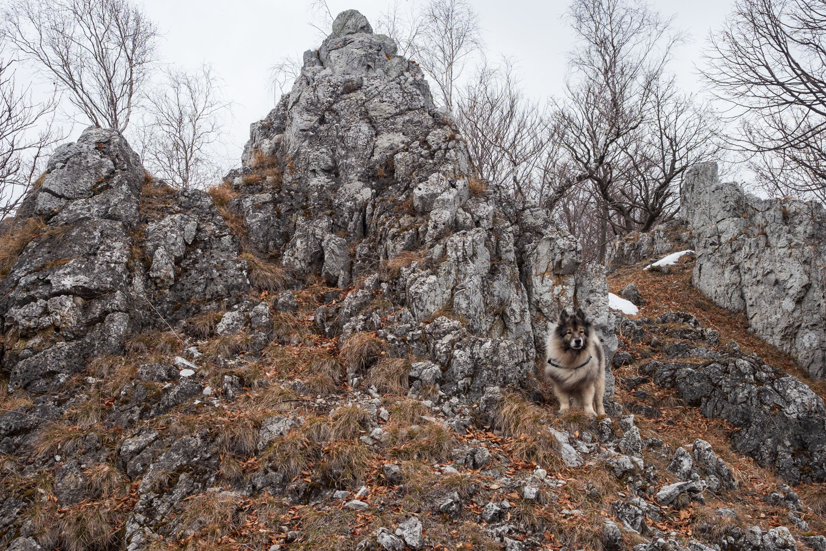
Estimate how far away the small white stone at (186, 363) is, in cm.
665.2
